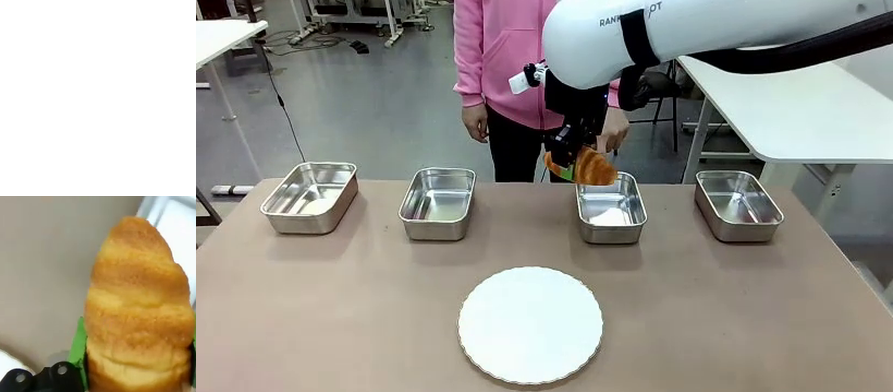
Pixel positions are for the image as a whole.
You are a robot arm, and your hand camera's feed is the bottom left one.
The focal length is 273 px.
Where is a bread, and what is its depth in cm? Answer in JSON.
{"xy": [140, 305], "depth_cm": 11.2}
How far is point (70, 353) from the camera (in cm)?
11.1
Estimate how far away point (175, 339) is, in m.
0.111
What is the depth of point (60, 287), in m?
0.281
